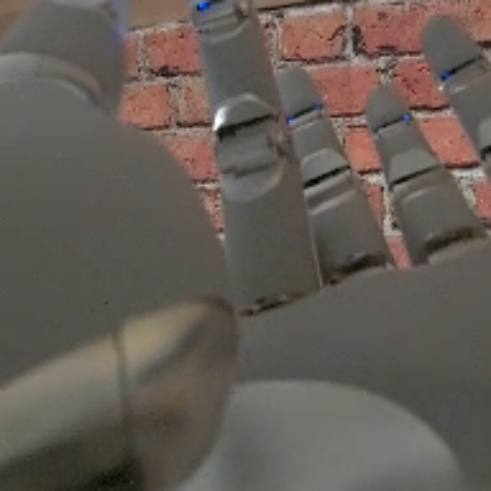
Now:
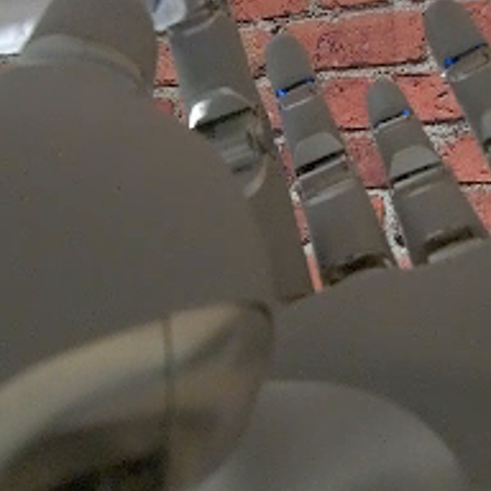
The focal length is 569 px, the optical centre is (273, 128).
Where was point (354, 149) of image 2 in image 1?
hidden
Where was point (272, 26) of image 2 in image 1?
hidden
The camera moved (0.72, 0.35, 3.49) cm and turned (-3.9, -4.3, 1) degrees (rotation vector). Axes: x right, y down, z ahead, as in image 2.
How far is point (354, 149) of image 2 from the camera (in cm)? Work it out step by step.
In image 1: hidden, so can't triangulate
Depth by eye ≈ 71.2 cm
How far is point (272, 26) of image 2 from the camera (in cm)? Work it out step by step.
In image 1: hidden, so can't triangulate
Depth by eye ≈ 73.5 cm
